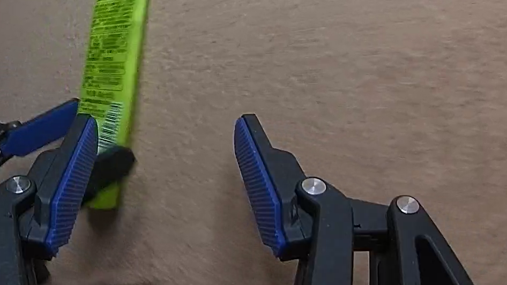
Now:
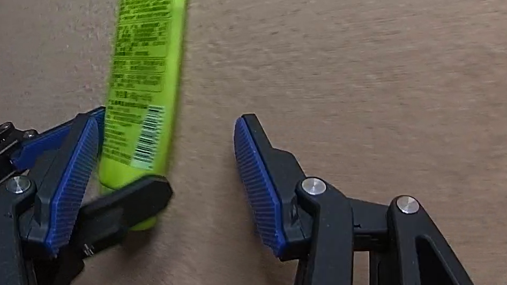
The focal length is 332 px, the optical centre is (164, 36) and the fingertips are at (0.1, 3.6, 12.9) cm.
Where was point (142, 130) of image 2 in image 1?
[105, 122]
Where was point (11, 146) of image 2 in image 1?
out of view
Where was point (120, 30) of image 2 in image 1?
[92, 39]
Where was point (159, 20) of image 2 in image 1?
[122, 31]
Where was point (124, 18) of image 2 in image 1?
[95, 29]
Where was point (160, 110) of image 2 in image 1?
[119, 105]
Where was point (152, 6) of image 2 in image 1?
[117, 19]
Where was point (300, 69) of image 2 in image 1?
[233, 72]
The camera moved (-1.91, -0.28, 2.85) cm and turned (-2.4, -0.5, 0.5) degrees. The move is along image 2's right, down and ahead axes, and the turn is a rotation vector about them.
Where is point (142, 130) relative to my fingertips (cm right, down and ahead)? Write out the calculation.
Same point in image 1: (105, 122)
Lens distortion: small
Corrected for the turn = (105, 122) rotated by (2.4, 0.5, -0.5) degrees = (109, 108)
Parallax in x = 109 - 142 = -33 px
Pixels from centre = 109 - 164 = -55 px
Depth = (focal length × move right - pixels from centre × move ahead) / parallax = (332 × (-1.91) - (-55) × 2.85) / (-33) = (-634.12 - (-156.75)) / (-33) = -477.37 / (-33) = 14.5 cm
Right of the camera ≈ -1.0 cm
Down from the camera ≈ 4.3 cm
From the fingertips = (right, down, depth) - fingertips = (-1.0, 4.3, 14.5) - (0.1, 3.6, 12.9) = (-1.1, 0.7, 1.6) cm
Would closing now pinch that exact spot? maybe
